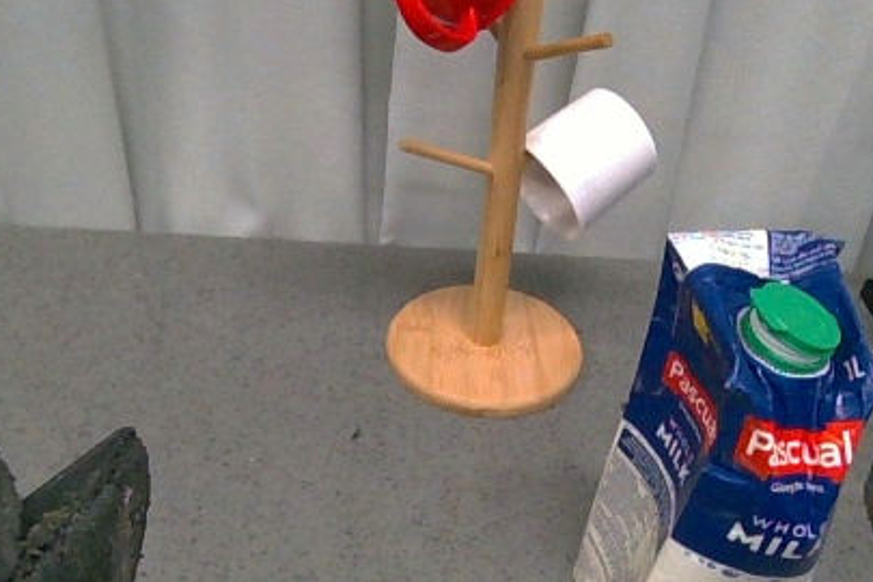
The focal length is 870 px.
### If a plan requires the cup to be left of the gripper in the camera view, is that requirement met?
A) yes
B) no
B

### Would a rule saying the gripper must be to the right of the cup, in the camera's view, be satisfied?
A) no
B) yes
A

